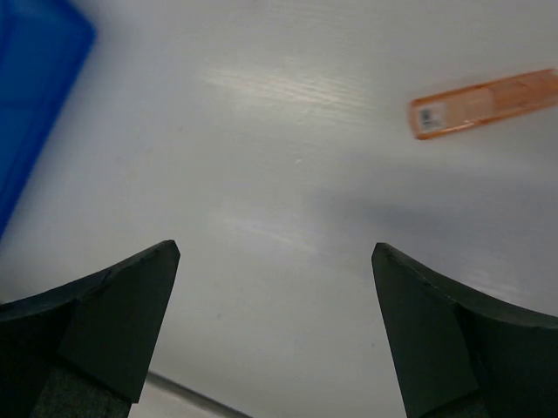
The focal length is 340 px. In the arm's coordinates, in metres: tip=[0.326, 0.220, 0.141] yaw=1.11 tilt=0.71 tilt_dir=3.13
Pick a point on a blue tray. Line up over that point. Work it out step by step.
Blue tray: pixel (26, 87)
Where the gripper would land: (336, 195)
Gap right in the picture ≈ -0.252 m
Gap up in the picture ≈ 0.083 m
Picture right, in the arm's axes = (cos(yaw), sin(yaw)) = (cos(1.11), sin(1.11)) = (0.445, 0.896)
Picture up, in the arm's axes = (-sin(yaw), cos(yaw)) = (-0.896, 0.445)
Move = gap right × picture right + gap up × picture up = -0.252 × (0.445, 0.896) + 0.083 × (-0.896, 0.445) = (-0.187, -0.189) m
Goal = tip + move = (0.326, 0.220) + (-0.187, -0.189) = (0.139, 0.031) m
Distance to move = √((-0.187)² + (-0.189)²) = 0.266 m
Lined up before the move (within 0.02 m)? 0.266 ≥ 0.02, so no
